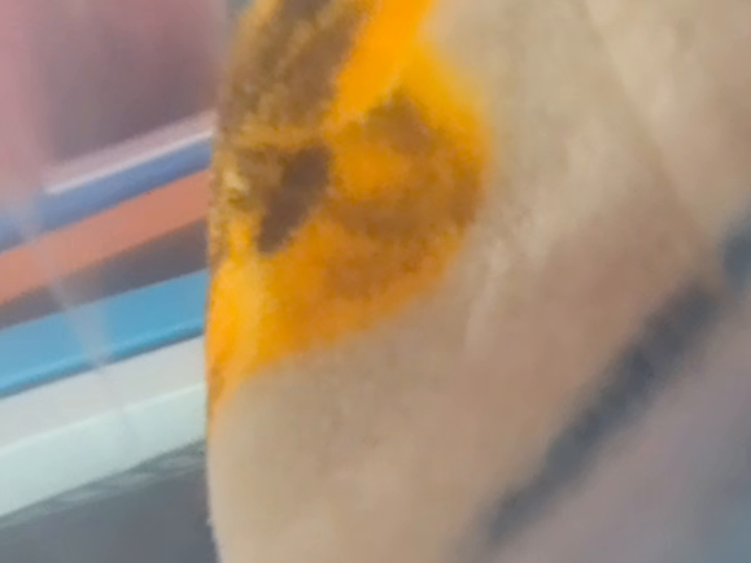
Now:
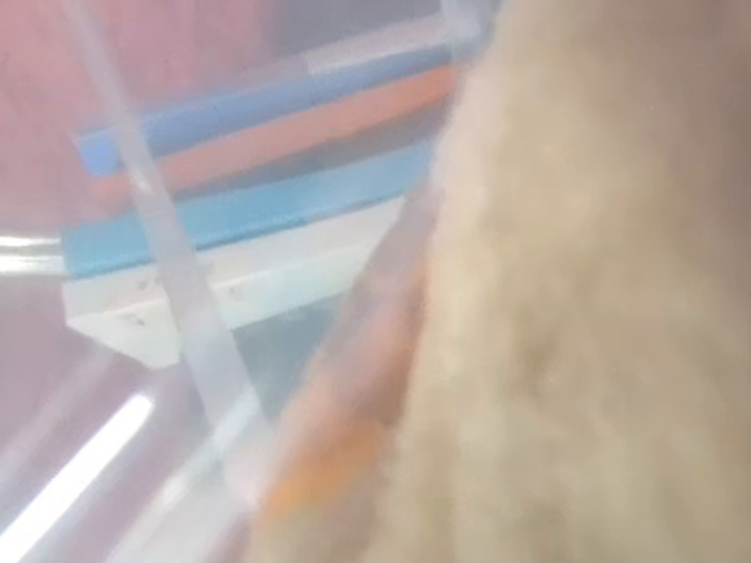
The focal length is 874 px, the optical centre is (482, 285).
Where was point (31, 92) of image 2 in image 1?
out of view
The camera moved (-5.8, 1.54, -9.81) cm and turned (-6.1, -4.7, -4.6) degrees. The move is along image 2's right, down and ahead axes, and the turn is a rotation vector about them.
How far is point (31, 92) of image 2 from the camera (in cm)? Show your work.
In image 1: out of view, so can't triangulate
Estimated depth ≈ 66.2 cm
